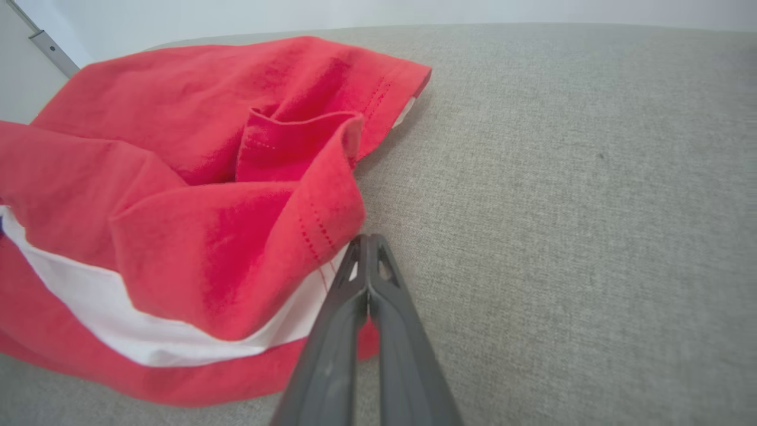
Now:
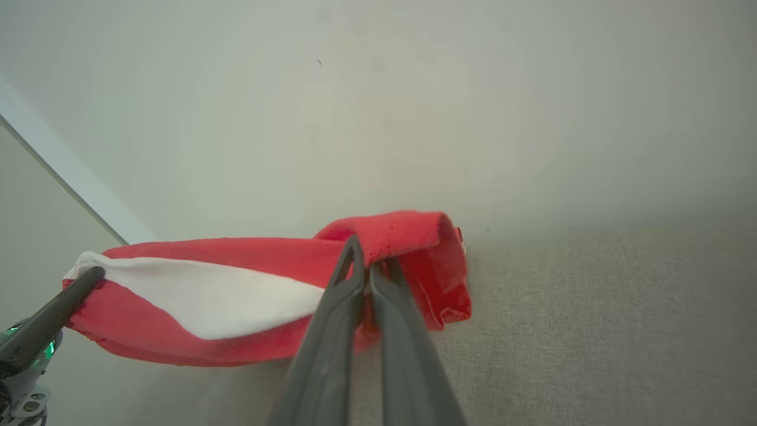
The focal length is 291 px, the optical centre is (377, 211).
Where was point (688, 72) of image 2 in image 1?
out of view
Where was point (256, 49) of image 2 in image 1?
out of view
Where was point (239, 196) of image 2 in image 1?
out of view
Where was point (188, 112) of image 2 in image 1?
out of view
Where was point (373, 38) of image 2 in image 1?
out of view
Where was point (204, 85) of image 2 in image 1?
out of view
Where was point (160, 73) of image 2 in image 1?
out of view
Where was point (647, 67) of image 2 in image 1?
out of view
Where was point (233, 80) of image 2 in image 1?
out of view
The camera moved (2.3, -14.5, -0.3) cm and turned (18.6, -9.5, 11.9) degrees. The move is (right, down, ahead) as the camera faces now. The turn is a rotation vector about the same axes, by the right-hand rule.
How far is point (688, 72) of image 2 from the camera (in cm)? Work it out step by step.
Same point in image 1: out of view, so can't triangulate
Depth by eye ≈ 24.5 cm
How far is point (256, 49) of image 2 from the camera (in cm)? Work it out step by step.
Same point in image 1: out of view, so can't triangulate
Depth by eye ≈ 38.1 cm
